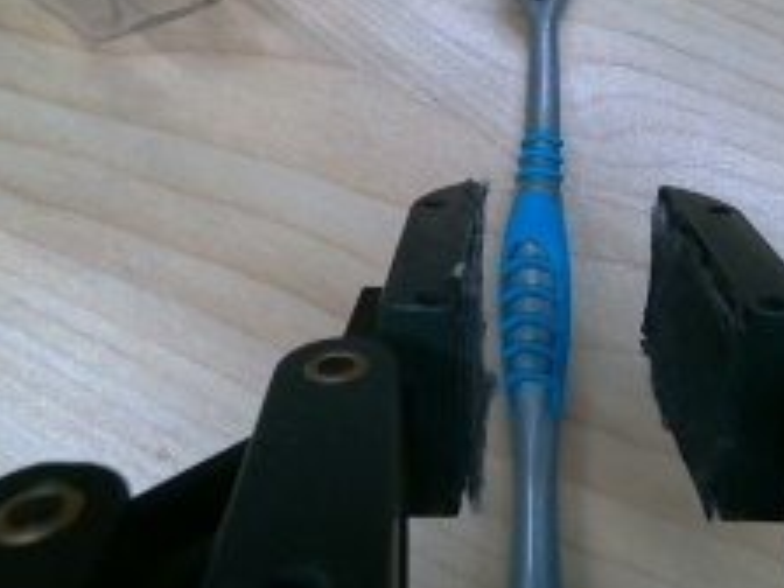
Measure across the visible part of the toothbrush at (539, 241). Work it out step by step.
Physical size ≈ 1.0 cm
Edge pixels: (505, 241), (565, 241)
Apparent size = 565 − 505 = 60 px
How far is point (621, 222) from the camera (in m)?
0.145
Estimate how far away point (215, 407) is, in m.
0.136
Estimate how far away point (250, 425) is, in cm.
13.6
